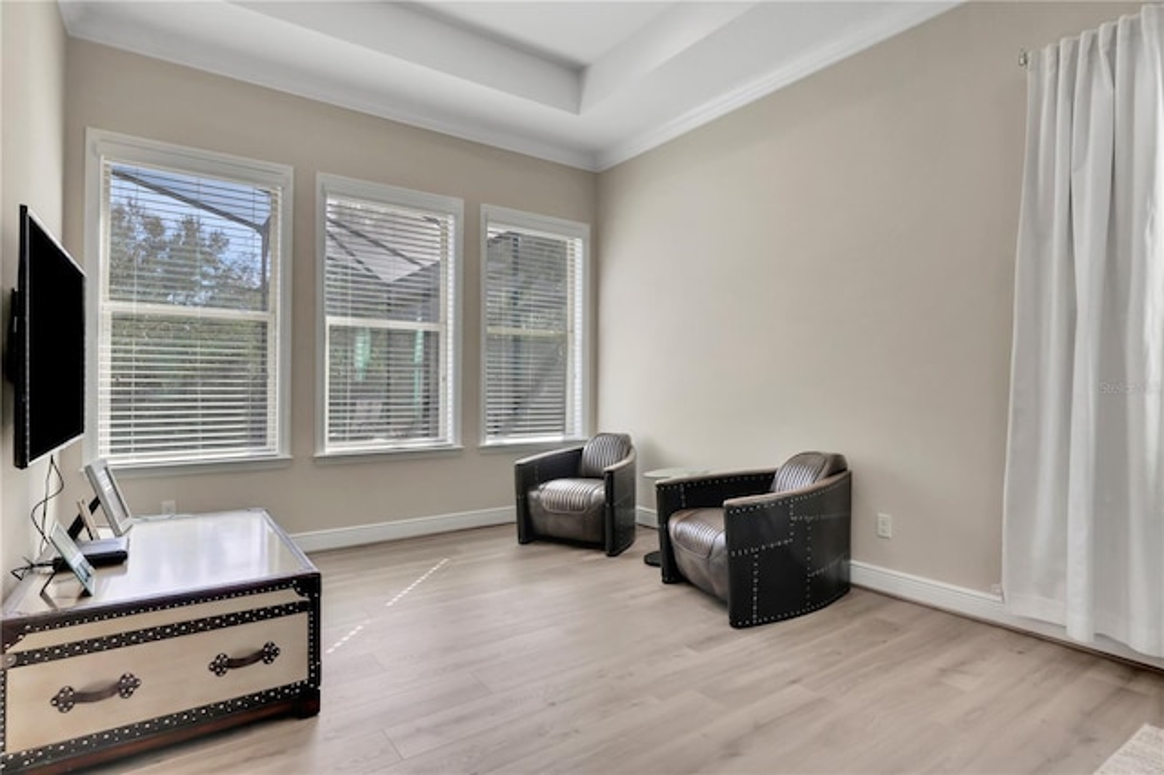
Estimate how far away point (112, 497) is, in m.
2.591
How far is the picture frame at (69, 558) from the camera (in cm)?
195.3
